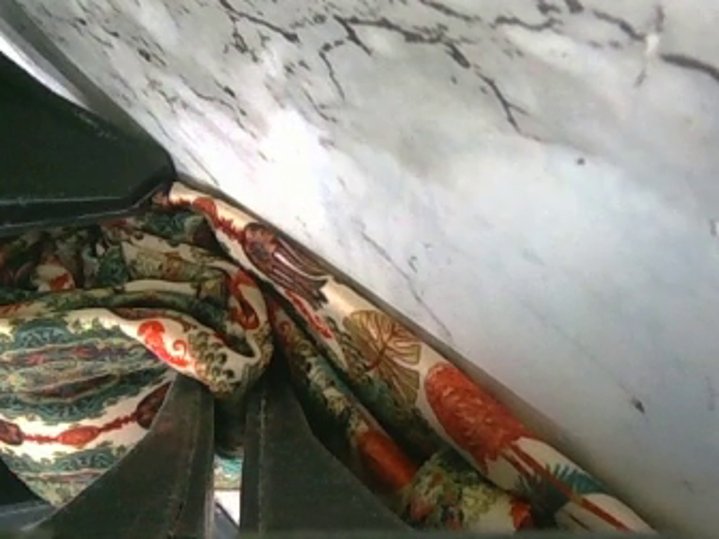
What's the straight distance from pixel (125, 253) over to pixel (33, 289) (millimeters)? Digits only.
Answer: 17
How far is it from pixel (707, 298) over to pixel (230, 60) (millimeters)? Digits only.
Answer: 62
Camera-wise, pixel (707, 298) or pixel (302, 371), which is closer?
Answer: pixel (707, 298)
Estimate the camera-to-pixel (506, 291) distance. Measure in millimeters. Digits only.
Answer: 88
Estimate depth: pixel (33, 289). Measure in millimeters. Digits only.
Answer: 139
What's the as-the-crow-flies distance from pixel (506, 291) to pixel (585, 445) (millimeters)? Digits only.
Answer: 20
